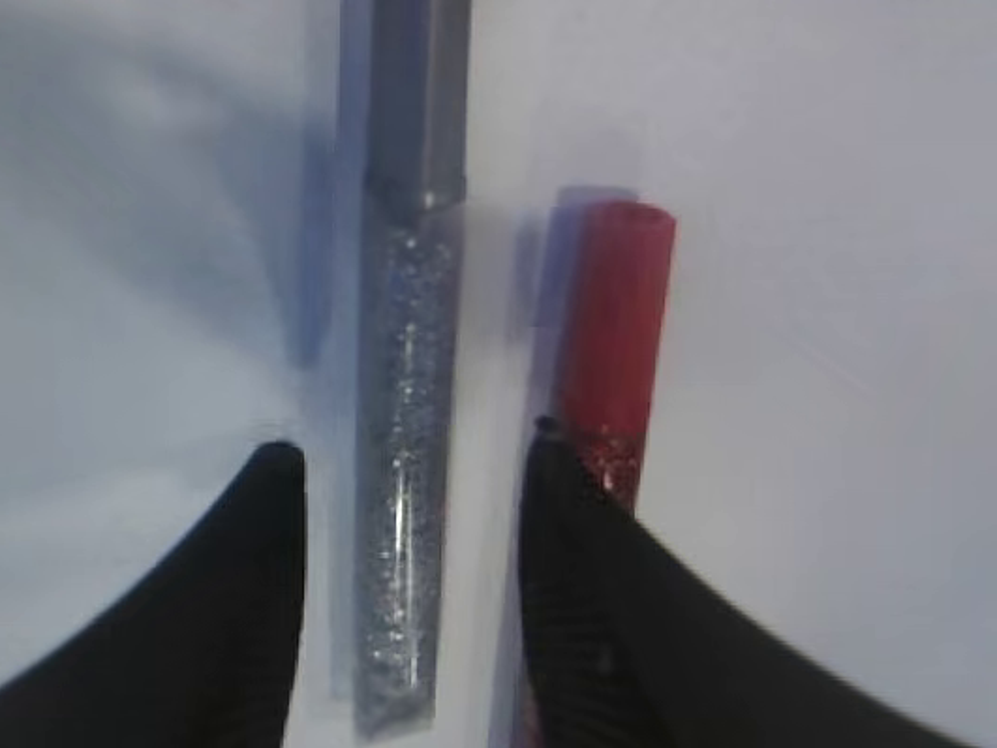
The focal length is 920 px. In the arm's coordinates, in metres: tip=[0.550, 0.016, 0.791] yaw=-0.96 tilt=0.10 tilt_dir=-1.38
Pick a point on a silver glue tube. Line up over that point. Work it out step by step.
Silver glue tube: at (415, 179)
Spot straight below the gripper: (401, 429)
Gap right in the picture ≈ 0.002 m
Gap up in the picture ≈ 0.038 m
Picture right, in the arm's axes = (cos(yaw), sin(yaw)) = (cos(-0.96), sin(-0.96)) = (0.574, -0.819)
Picture up, in the arm's axes = (-sin(yaw), cos(yaw)) = (0.819, 0.574)
Move = gap right × picture right + gap up × picture up = 0.002 × (0.574, -0.819) + 0.038 × (0.819, 0.574) = (0.032, 0.020) m
New position = tip + move = (0.550, 0.016) + (0.032, 0.020) = (0.582, 0.036) m
Length of the move = √(0.032² + 0.020²) = 0.038 m
Lined up to begin with (within 0.02 m)? 0.038 ≥ 0.02, so no
